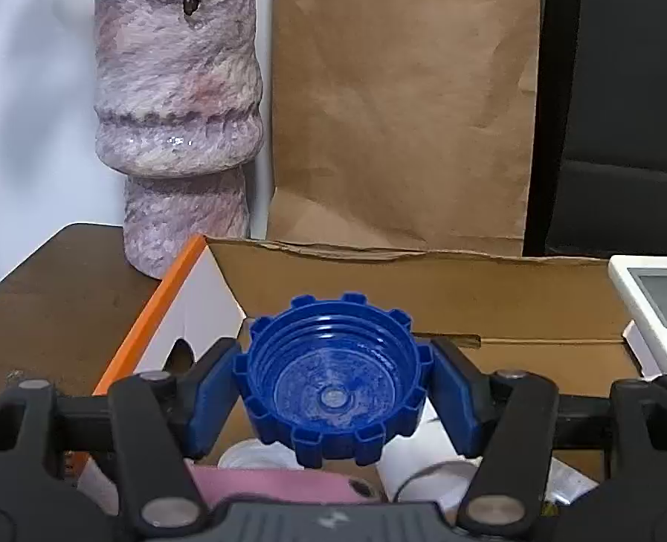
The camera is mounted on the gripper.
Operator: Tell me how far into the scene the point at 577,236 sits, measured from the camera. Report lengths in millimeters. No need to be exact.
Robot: 363 millimeters from the camera.
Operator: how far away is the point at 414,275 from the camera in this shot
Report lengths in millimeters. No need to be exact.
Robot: The depth is 352 millimeters.
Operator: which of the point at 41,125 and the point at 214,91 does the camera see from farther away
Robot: It's the point at 41,125.
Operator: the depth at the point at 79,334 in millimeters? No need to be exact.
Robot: Roughly 359 millimeters from the viewpoint.
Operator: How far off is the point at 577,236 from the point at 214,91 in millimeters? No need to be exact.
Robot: About 271 millimeters apart.
